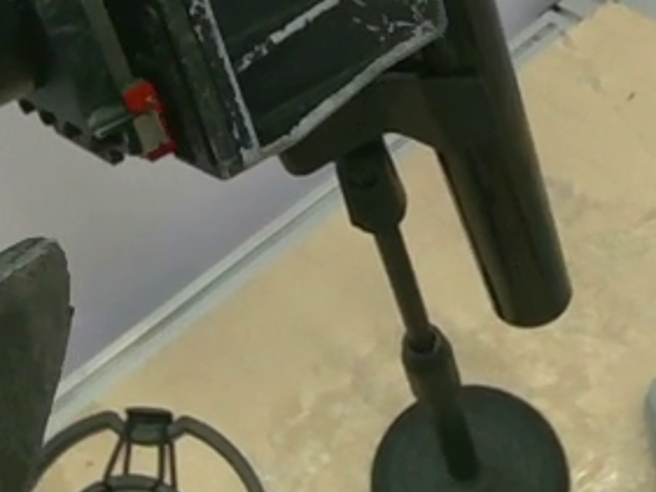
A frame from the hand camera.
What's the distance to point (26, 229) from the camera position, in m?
0.660m.

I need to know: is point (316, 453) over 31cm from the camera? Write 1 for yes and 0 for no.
1

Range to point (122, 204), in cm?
69.3cm.

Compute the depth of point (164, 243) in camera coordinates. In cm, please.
73.5cm.

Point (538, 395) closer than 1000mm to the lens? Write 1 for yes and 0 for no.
1

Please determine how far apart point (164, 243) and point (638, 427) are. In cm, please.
34.8cm.

